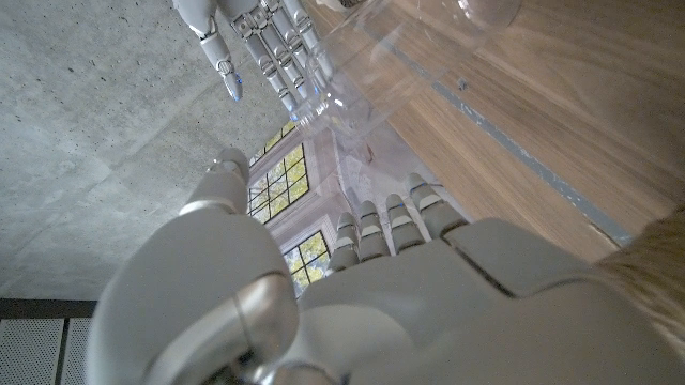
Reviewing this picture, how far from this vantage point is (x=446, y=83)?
29.3 cm

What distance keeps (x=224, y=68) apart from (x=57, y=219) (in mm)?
1040

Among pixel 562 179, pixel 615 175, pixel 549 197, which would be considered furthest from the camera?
pixel 549 197

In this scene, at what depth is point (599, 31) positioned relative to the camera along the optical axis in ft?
0.433

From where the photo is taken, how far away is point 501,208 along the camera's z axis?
0.345 metres

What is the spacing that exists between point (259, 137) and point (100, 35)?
48.0 centimetres

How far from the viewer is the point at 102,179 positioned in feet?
2.633

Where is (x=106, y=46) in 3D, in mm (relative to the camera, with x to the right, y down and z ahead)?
(-569, -345, 587)

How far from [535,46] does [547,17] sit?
0.063ft

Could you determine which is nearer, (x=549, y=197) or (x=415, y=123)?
(x=549, y=197)

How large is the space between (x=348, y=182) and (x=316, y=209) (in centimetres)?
10.6

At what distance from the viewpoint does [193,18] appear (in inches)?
9.25

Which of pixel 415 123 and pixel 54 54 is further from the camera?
pixel 54 54

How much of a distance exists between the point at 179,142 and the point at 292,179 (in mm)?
457

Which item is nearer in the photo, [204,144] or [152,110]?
[152,110]

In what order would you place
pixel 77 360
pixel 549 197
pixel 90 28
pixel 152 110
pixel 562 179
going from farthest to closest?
pixel 77 360 > pixel 152 110 > pixel 90 28 > pixel 549 197 > pixel 562 179

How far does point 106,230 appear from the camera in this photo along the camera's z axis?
94.1 cm

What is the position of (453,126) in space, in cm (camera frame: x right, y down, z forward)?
(16.4, -9.4, 33.7)

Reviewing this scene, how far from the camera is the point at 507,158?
268mm

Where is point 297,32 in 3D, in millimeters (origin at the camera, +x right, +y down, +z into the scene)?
(-49, -185, 288)

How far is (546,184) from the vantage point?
9.31 inches

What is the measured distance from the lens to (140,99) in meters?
0.696

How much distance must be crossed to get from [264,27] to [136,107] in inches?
26.03
